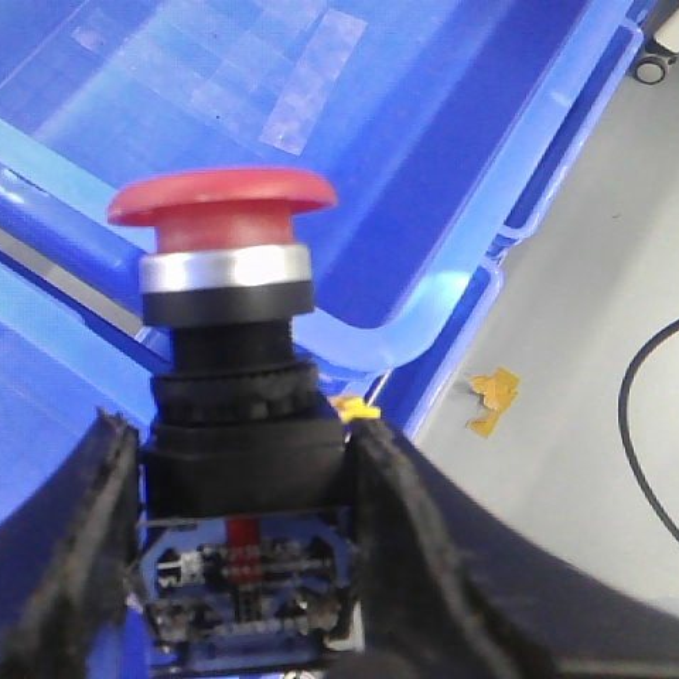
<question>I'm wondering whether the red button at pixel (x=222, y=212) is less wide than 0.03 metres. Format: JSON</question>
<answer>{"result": true}</answer>
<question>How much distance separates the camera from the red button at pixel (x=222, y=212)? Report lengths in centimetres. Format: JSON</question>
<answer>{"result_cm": 10.6}</answer>
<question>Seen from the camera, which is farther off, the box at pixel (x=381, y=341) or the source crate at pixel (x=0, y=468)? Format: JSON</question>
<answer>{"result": "source crate"}</answer>
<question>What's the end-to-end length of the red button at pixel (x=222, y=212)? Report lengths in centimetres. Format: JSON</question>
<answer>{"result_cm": 3.7}</answer>
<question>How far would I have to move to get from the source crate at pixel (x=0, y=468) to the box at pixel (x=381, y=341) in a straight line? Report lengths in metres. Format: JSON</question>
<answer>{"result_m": 0.233}</answer>
